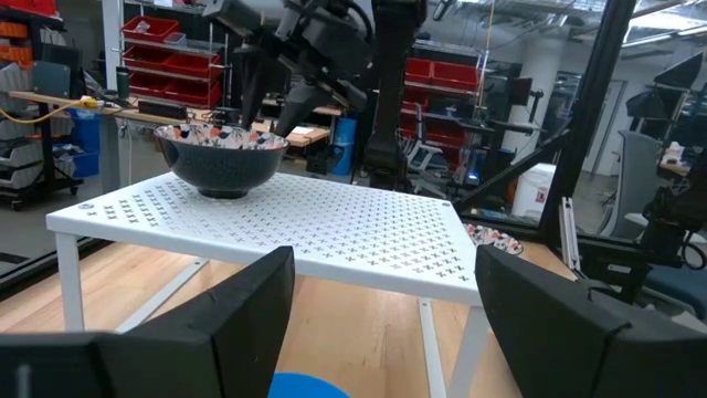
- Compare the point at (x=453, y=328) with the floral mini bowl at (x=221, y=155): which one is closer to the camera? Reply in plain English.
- In the comparison between the point at (x=453, y=328) and the floral mini bowl at (x=221, y=155), the closer to the camera is the floral mini bowl at (x=221, y=155).
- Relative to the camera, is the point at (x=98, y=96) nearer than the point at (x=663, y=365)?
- No.
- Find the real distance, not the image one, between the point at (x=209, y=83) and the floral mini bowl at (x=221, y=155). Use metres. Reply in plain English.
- The direct distance between the point at (x=209, y=83) and the floral mini bowl at (x=221, y=155) works out to 3.63 metres.
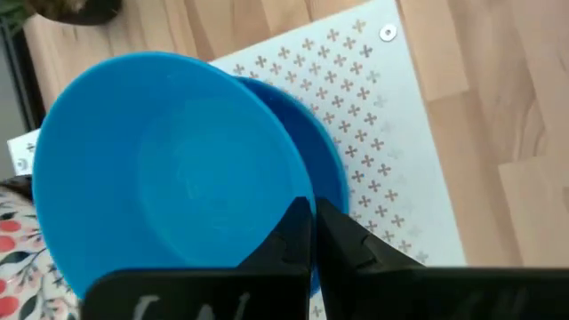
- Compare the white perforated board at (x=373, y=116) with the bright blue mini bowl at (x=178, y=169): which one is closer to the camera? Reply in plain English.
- In the comparison between the white perforated board at (x=373, y=116) and the bright blue mini bowl at (x=178, y=169), the closer to the camera is the bright blue mini bowl.
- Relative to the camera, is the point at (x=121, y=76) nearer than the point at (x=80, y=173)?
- Yes.
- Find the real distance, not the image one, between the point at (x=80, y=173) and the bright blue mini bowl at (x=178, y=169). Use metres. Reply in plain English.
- The direct distance between the point at (x=80, y=173) and the bright blue mini bowl at (x=178, y=169) works out to 0.04 metres.
